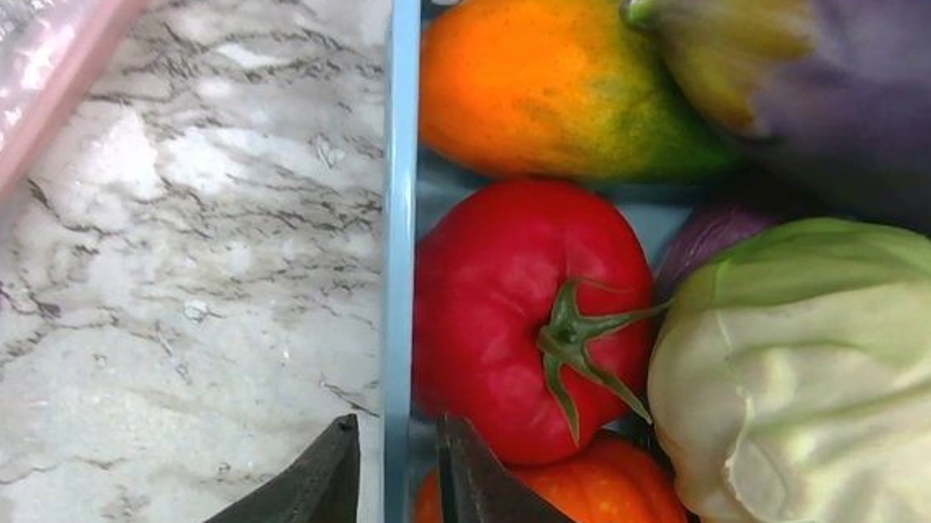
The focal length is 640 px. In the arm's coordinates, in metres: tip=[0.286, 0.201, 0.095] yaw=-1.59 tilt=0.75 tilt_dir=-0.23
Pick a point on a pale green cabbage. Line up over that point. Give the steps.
Pale green cabbage: pixel (799, 394)
Spot straight below the gripper: (402, 433)
Offset right in the picture ≈ 0.080 m
Offset up in the picture ≈ 0.011 m
Picture right, in the arm's axes = (cos(yaw), sin(yaw)) = (cos(-1.59), sin(-1.59)) = (-0.019, -1.000)
Picture up, in the arm's axes = (-sin(yaw), cos(yaw)) = (1.000, -0.019)
Move = offset right × picture right + offset up × picture up = 0.080 × (-0.019, -1.000) + 0.011 × (1.000, -0.019) = (0.009, -0.080) m
New position = tip + move = (0.286, 0.201) + (0.009, -0.080) = (0.295, 0.121) m
Length of the move = √(0.009² + (-0.080)²) = 0.081 m
Lined up already (within 0.02 m)? 0.081 ≥ 0.02, so no
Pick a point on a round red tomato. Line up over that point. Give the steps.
Round red tomato: pixel (530, 322)
Spot straight below the gripper: (402, 433)
Offset right in the picture ≈ 0.037 m
Offset up in the picture ≈ 0.023 m
Picture right, in the arm's axes = (cos(yaw), sin(yaw)) = (cos(-1.59), sin(-1.59)) = (-0.019, -1.000)
Picture up, in the arm's axes = (-sin(yaw), cos(yaw)) = (1.000, -0.019)
Move = offset right × picture right + offset up × picture up = 0.037 × (-0.019, -1.000) + 0.023 × (1.000, -0.019) = (0.022, -0.037) m
New position = tip + move = (0.286, 0.201) + (0.022, -0.037) = (0.308, 0.164) m
Length of the move = √(0.022² + (-0.037)²) = 0.043 m
Lined up already (within 0.02 m)? 0.043 ≥ 0.02, so no
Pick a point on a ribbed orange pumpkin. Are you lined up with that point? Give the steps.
Ribbed orange pumpkin: pixel (602, 500)
Spot straight below the gripper: (402, 433)
Offset right in the picture ≈ 0.056 m
Offset up in the picture ≈ -0.026 m
Picture right, in the arm's axes = (cos(yaw), sin(yaw)) = (cos(-1.59), sin(-1.59)) = (-0.019, -1.000)
Picture up, in the arm's axes = (-sin(yaw), cos(yaw)) = (1.000, -0.019)
Move = offset right × picture right + offset up × picture up = 0.056 × (-0.019, -1.000) + (-0.026) × (1.000, -0.019) = (-0.027, -0.056) m
New position = tip + move = (0.286, 0.201) + (-0.027, -0.056) = (0.259, 0.145) m
Length of the move = √((-0.027)² + (-0.056)²) = 0.062 m
Lined up (within 0.02 m)? 0.062 ≥ 0.02, so no
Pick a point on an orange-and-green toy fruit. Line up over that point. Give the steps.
Orange-and-green toy fruit: pixel (553, 77)
Spot straight below the gripper: (402, 433)
Offset right in the picture ≈ 0.041 m
Offset up in the picture ≈ 0.084 m
Picture right, in the arm's axes = (cos(yaw), sin(yaw)) = (cos(-1.59), sin(-1.59)) = (-0.019, -1.000)
Picture up, in the arm's axes = (-sin(yaw), cos(yaw)) = (1.000, -0.019)
Move = offset right × picture right + offset up × picture up = 0.041 × (-0.019, -1.000) + 0.084 × (1.000, -0.019) = (0.083, -0.043) m
New position = tip + move = (0.286, 0.201) + (0.083, -0.043) = (0.369, 0.158) m
Length of the move = √(0.083² + (-0.043)²) = 0.093 m
Lined up already (within 0.02 m)? 0.093 ≥ 0.02, so no
